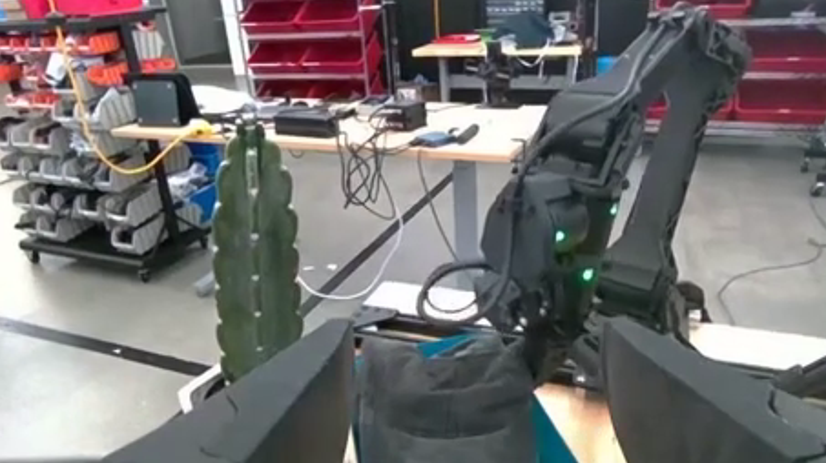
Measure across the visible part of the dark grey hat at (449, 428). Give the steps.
Physical span ≈ 15.9 cm
Endpoints: (360, 436), (531, 422)
Span in the image = √((531 − 360)² + (436 − 422)²) = 172 px
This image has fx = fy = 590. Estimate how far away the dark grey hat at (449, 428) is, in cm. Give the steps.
Distance from the camera = focal length × physical span / span in the image = 590 × 15.9 / 172 = 54.5 cm
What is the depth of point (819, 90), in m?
4.163
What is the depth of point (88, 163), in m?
2.999
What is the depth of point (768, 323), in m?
2.406
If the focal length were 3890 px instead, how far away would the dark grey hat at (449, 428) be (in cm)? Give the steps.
Distance from the camera = focal length × physical span / span in the image = 3890 × 15.9 / 172 = 359.6 cm
